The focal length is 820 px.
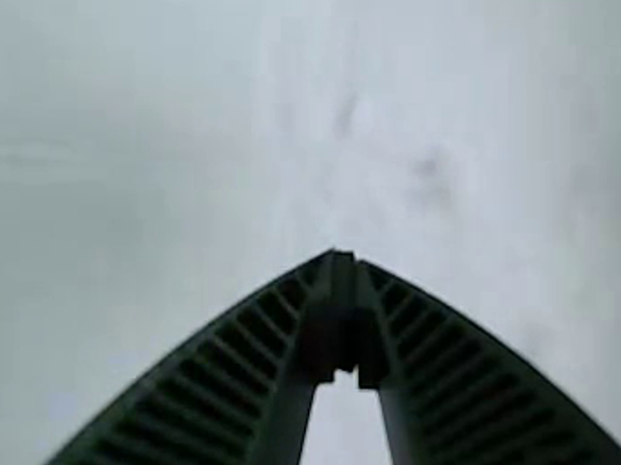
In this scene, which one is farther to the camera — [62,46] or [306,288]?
[62,46]

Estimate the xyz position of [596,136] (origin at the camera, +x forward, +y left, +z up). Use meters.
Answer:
(0.237, -0.086, 0.029)

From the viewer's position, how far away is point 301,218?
251mm

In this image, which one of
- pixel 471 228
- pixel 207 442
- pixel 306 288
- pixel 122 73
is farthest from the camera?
pixel 122 73

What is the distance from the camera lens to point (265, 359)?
0.109 meters

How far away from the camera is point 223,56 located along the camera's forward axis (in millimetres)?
267

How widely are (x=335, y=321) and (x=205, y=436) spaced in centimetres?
3.2

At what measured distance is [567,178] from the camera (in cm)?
23.7

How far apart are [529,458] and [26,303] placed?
0.678 ft

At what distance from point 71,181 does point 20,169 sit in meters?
0.018

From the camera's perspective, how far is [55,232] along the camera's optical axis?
266mm

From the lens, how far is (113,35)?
0.276 m

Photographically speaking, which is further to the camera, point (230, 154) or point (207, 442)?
point (230, 154)

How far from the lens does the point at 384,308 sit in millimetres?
121

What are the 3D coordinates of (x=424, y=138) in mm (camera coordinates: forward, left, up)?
(248, -35, 29)

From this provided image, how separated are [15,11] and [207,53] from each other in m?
0.070

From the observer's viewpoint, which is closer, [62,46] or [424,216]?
[424,216]

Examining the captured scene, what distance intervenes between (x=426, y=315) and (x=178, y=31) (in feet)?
0.608

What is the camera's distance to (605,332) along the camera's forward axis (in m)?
0.226

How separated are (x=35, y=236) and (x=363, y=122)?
0.108 m

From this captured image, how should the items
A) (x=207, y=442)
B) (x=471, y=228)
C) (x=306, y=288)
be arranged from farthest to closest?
(x=471, y=228) → (x=306, y=288) → (x=207, y=442)

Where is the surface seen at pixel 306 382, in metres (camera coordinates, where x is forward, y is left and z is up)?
(0.119, 0.000, -0.021)

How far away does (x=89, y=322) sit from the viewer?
0.258 m
